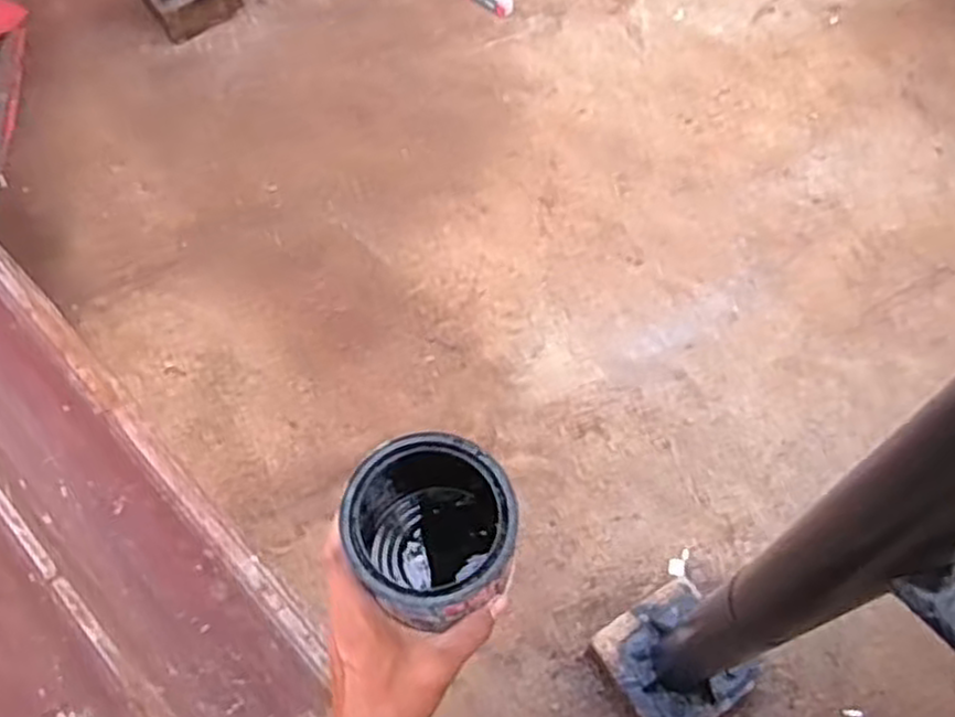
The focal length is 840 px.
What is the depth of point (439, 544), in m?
0.522
